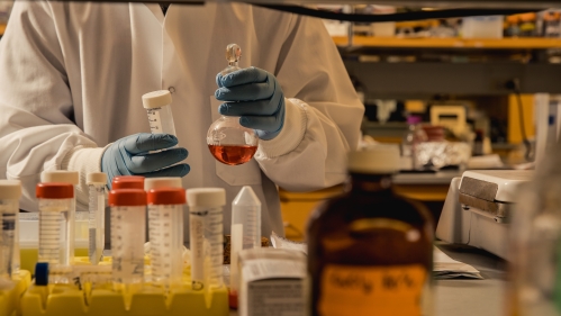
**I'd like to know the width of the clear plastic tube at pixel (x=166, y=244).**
1.1 in

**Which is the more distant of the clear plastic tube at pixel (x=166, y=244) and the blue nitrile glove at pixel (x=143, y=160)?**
The blue nitrile glove

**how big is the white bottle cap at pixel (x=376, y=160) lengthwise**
1.5 in

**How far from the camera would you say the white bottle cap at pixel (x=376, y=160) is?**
27.4 in

